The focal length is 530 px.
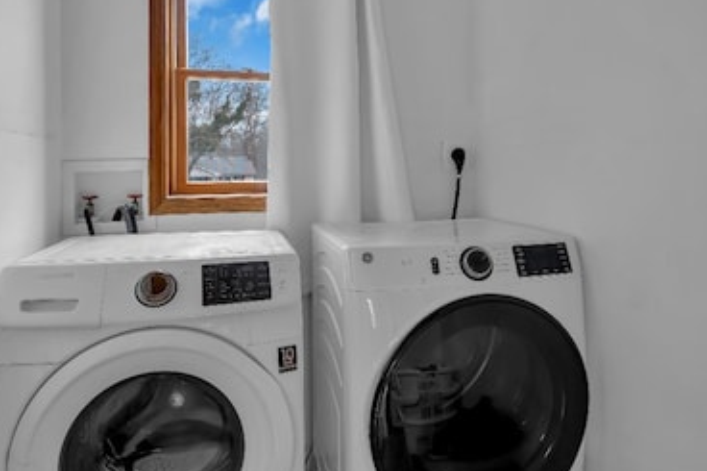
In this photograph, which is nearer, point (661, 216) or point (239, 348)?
point (661, 216)

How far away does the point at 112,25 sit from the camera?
2.01m

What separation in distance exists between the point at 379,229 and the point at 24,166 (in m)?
1.06

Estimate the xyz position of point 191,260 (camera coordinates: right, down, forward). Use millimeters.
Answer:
(-396, 53, 1431)

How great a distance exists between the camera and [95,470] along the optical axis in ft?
4.93

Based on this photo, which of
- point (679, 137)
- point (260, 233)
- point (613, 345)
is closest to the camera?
point (679, 137)

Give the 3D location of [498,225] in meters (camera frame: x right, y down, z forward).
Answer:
(0.53, -0.04, 1.84)

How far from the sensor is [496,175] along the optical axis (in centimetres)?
206

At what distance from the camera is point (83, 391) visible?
4.51ft

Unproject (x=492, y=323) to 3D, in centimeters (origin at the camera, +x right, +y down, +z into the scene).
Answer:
(38, 23, 143)

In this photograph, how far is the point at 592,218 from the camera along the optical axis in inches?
56.9

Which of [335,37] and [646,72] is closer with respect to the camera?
[646,72]

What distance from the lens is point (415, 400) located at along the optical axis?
149cm

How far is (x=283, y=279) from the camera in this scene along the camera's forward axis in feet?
4.80

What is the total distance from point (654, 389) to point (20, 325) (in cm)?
149

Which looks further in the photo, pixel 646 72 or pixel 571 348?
pixel 571 348

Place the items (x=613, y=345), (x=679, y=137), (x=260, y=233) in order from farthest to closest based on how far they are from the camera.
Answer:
(x=260, y=233), (x=613, y=345), (x=679, y=137)

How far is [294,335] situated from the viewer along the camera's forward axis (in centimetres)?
146

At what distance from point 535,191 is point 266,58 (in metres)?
1.25

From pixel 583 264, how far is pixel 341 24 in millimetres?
1288

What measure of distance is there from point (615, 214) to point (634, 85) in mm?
346

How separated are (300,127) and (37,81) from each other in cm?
85

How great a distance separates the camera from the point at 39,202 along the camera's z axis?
5.96 feet
